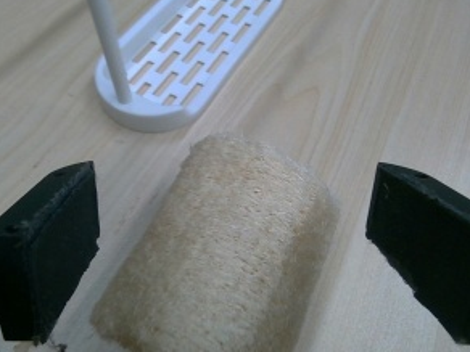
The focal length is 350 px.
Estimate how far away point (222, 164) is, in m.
0.116
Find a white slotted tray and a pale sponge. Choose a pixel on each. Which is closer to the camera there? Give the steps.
White slotted tray: at (184, 45), depth ≈ 22.6 cm
Pale sponge: at (211, 288), depth ≈ 9.6 cm
Depths: 9.6 < 22.6
Closer: pale sponge
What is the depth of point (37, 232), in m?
0.065
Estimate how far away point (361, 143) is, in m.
0.191
